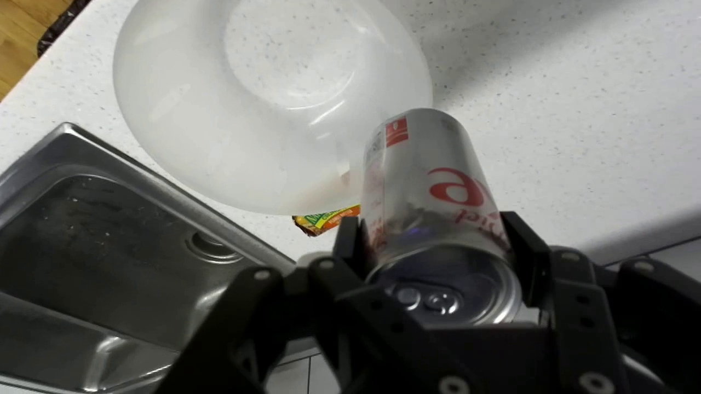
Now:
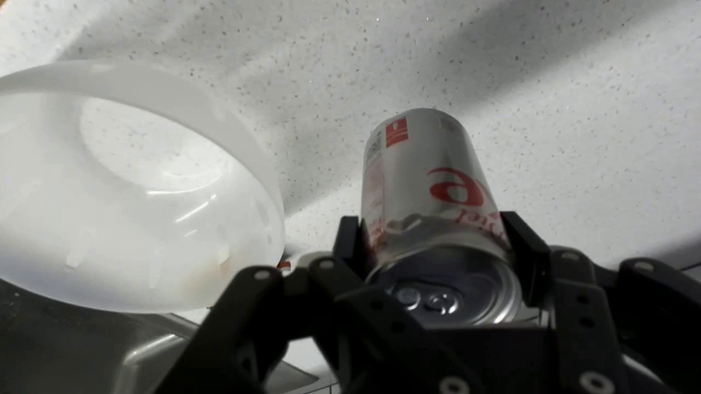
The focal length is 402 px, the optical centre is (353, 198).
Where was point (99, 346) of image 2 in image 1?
[174, 289]
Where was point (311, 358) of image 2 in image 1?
hidden
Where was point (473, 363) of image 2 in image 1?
on the gripper
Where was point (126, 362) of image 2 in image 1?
[198, 306]
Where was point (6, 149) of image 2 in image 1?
[169, 47]
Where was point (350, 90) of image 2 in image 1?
out of view
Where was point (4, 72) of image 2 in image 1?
out of view
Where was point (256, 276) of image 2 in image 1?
on the gripper
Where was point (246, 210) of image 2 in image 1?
[367, 124]
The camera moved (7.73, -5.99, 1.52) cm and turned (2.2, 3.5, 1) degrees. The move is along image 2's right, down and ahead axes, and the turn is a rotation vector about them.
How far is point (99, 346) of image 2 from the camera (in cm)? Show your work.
In image 1: (174, 289)
Lens distortion: small
Without the rotation = (174, 289) rotated by (-2.2, -3.5, -1) degrees = (144, 312)
Shift in x = 144 − 99 = 45 px
Pixels from centre = 144 − 353 = -209 px
Depth = (focal length × move right − pixels from centre × move ahead) / shift = (402 × 7.73 − (-209) × 1.52) / 45 = (3107.46 − (-317.68)) / 45 = 3425.14 / 45 = 76.1 cm
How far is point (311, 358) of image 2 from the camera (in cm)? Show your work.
In image 1: hidden, so can't triangulate
Depth ≈ 62.7 cm
